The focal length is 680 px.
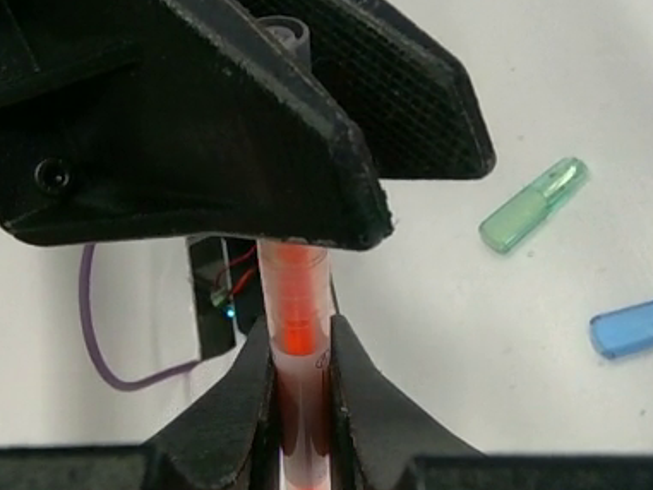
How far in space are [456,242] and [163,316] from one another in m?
0.26

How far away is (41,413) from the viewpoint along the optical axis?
60.5 cm

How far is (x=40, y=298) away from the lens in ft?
2.16

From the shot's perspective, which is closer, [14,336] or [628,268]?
[628,268]

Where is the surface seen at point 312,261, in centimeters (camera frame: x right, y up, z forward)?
(-0.2, -0.2, 10.3)

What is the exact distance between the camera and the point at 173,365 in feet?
1.84

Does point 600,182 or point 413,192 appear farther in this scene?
point 413,192

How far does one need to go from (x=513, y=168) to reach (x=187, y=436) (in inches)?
17.60

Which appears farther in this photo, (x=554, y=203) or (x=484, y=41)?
(x=484, y=41)

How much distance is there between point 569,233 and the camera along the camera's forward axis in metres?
0.46

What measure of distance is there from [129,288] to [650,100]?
45.2cm

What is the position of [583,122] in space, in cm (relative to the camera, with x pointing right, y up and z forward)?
(18.4, 8.8, 48.2)

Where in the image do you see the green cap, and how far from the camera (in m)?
[533, 204], 0.465 m

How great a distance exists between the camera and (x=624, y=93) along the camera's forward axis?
0.48m

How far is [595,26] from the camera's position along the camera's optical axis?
0.51 meters

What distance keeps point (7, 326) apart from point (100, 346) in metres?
0.13

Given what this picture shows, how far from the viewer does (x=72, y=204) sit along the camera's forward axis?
0.11 meters

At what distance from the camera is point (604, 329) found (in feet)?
1.36
